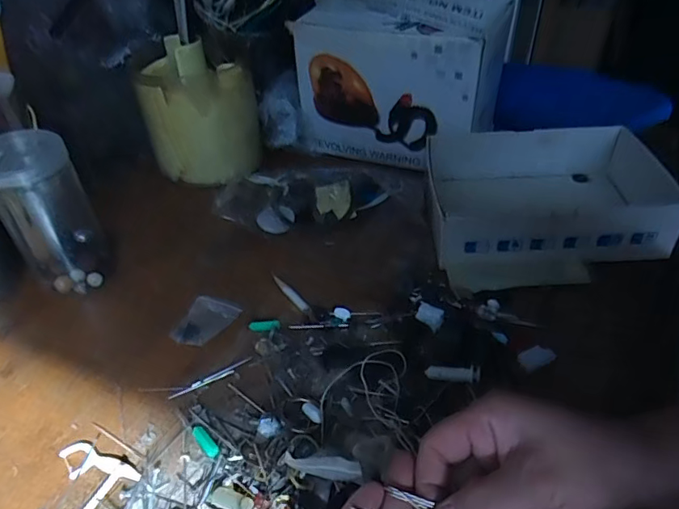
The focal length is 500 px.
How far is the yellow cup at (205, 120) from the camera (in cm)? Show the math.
Opposite edges: (197, 39), (197, 185)
Physical span ≈ 16.0 cm
Span in pixels = 185 - 39 = 146 px
Depth = focal length * physical span / span in pixels = 500 * 16.0 / 146 = 54.8 cm
